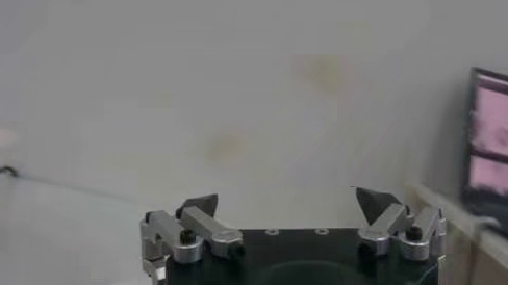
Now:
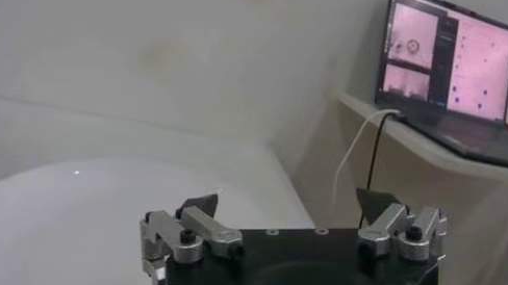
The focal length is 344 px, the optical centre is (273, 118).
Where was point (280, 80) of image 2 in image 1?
[349, 170]
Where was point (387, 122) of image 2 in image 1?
[483, 235]
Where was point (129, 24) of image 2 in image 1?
[197, 115]
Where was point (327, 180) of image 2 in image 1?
hidden
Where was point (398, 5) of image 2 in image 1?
[481, 90]
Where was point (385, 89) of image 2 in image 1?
[473, 186]
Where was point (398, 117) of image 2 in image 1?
[495, 228]
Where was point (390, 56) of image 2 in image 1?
[477, 148]
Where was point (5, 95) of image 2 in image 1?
[79, 183]
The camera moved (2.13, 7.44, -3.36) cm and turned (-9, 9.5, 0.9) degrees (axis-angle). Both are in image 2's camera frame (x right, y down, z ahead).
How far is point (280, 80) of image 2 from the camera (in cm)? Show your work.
Match in image 1: (349, 170)
Lens distortion: small
With the camera's turn undone = (349, 170) rotated by (9, -9.5, -0.9) degrees = (291, 114)
Parallax in y = 114 − 80 = 34 px
Pixels from centre = 114 − 118 = -4 px
Depth = (focal length × move down − pixels from centre × move ahead) / parallax = (344 × 7.44 − (-4) × (-3.36)) / 34 = (2559.36 − 13.44) / 34 = 2545.92 / 34 = 74.9 cm
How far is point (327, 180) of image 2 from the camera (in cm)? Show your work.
Match in image 1: hidden, so can't triangulate
Estimated depth ≈ 84.9 cm
